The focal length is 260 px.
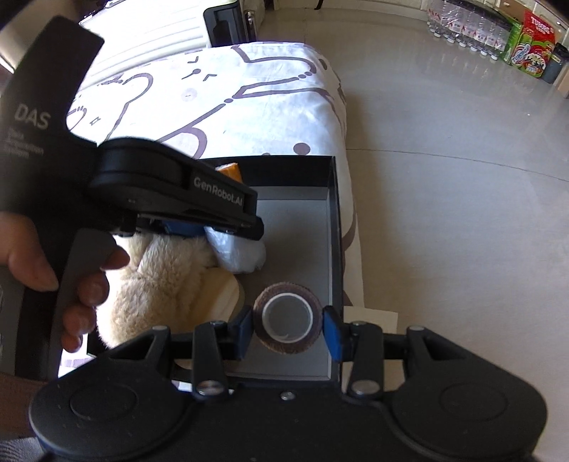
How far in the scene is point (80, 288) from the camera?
0.10 metres

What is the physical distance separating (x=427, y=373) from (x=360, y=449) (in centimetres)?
3.0

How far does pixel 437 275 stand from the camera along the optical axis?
407 millimetres

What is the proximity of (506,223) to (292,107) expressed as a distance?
494 millimetres

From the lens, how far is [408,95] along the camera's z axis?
1.886ft

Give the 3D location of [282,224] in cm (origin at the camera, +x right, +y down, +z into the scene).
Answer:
(-0.7, -2.2, 25.7)

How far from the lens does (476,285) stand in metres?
0.39

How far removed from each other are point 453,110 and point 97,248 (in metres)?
0.80

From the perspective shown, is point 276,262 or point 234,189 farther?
point 276,262

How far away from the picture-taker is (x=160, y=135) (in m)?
0.32

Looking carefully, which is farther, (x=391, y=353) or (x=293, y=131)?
(x=293, y=131)

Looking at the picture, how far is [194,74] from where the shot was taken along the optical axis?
381mm

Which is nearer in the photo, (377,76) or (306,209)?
(306,209)

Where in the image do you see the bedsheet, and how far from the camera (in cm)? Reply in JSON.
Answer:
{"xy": [248, 106], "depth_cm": 32.8}

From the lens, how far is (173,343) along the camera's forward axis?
0.09m

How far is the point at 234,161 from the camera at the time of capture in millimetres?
213

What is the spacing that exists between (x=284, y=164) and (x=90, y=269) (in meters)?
0.17

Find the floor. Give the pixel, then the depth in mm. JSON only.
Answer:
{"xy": [445, 160], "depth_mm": 490}

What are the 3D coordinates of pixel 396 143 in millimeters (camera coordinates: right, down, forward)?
(231, -226, 511)
